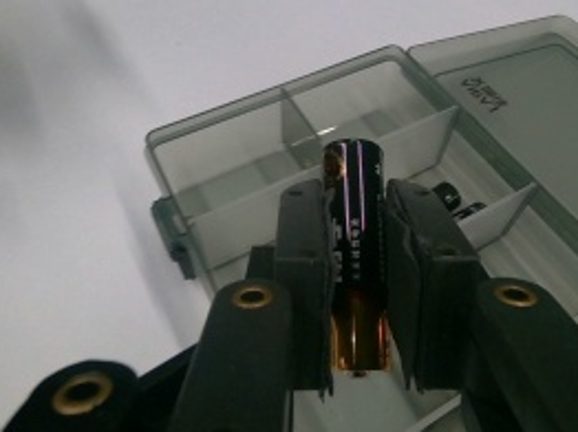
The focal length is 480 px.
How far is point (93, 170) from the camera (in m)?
0.241
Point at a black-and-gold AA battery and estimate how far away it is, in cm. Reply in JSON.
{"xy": [354, 181], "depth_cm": 10.3}
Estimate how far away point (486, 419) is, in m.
0.067
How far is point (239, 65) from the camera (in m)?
0.288
